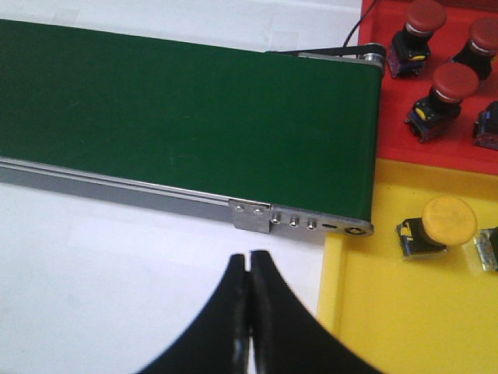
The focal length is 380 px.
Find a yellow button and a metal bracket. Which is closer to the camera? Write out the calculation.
Yellow button: pixel (448, 220), depth ≈ 28.1 cm
Metal bracket: pixel (250, 214), depth ≈ 32.1 cm
Depths: 28.1 < 32.1
Answer: yellow button
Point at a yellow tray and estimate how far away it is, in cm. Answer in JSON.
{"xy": [419, 315], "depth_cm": 32.6}
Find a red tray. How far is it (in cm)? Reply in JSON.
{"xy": [452, 151], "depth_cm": 38.5}
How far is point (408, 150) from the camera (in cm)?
35.5
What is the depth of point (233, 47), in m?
0.457
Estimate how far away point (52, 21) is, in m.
0.488
